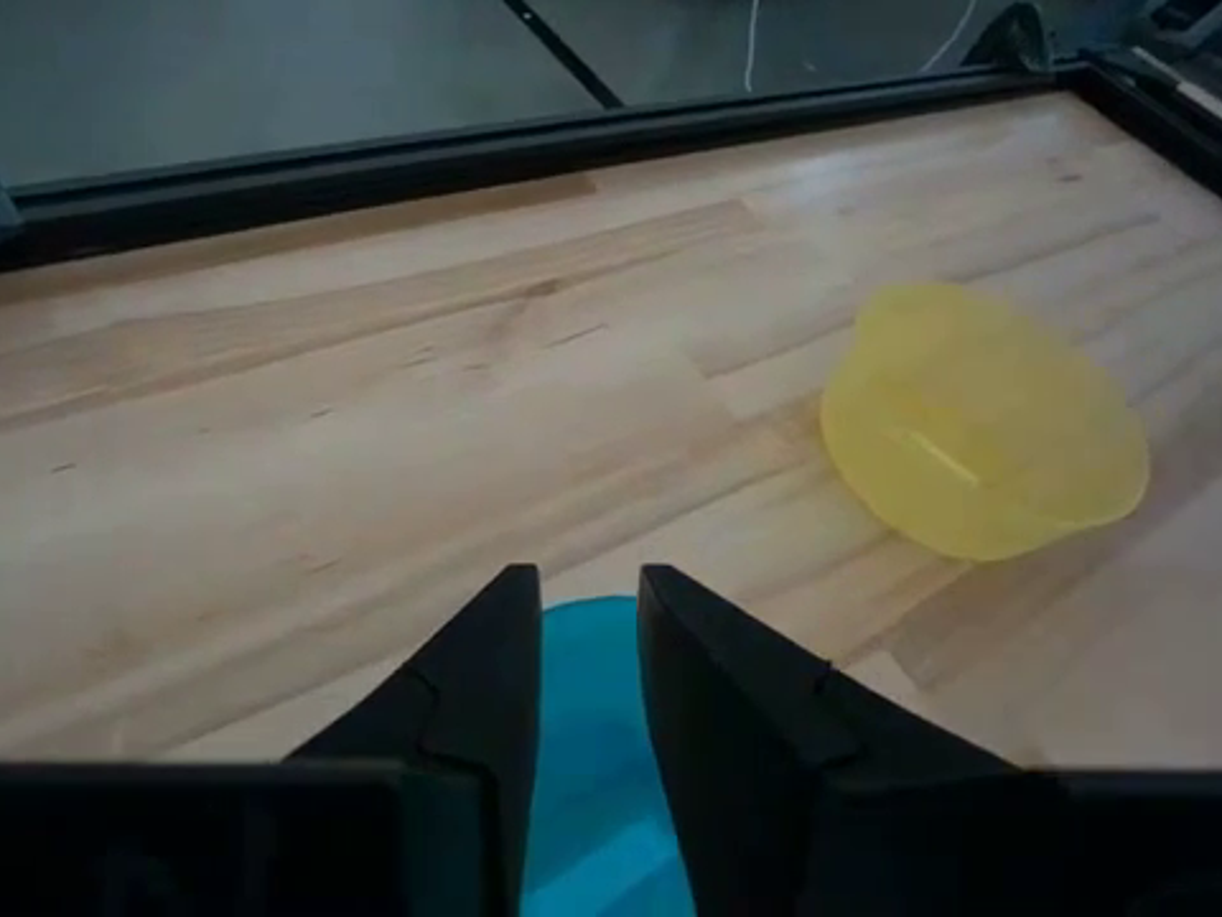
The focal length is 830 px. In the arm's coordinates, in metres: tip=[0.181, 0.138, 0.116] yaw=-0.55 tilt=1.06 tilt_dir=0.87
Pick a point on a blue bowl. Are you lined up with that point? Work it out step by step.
Blue bowl: at (602, 852)
Spot straight below the gripper: (427, 862)
Error right in the image ≈ 0.046 m
Error up in the image ≈ 0.005 m
Image right, in the arm's axes = (cos(yaw), sin(yaw)) = (cos(-0.55), sin(-0.55)) = (0.853, -0.523)
Image up, in the arm's axes = (-sin(yaw), cos(yaw)) = (0.523, 0.853)
Move = error right × image right + error up × image up = 0.046 × (0.853, -0.523) + 0.005 × (0.523, 0.853) = (0.042, -0.020) m
Goal = tip + move = (0.181, 0.138) + (0.042, -0.020) = (0.223, 0.118) m
Length of the move = √(0.042² + (-0.020)²) = 0.047 m
Lined up (within 0.02 m)? 0.047 ≥ 0.02, so no
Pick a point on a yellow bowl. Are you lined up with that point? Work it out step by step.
Yellow bowl: at (981, 429)
Spot straight below the gripper: (427, 862)
Error right in the image ≈ 0.233 m
Error up in the image ≈ 0.190 m
Image right, in the arm's axes = (cos(yaw), sin(yaw)) = (cos(-0.55), sin(-0.55)) = (0.853, -0.523)
Image up, in the arm's axes = (-sin(yaw), cos(yaw)) = (0.523, 0.853)
Move = error right × image right + error up × image up = 0.233 × (0.853, -0.523) + 0.190 × (0.523, 0.853) = (0.298, 0.040) m
Goal = tip + move = (0.181, 0.138) + (0.298, 0.040) = (0.479, 0.178) m
Length of the move = √(0.298² + 0.040²) = 0.301 m
Lined up (within 0.02 m)? 0.301 ≥ 0.02, so no
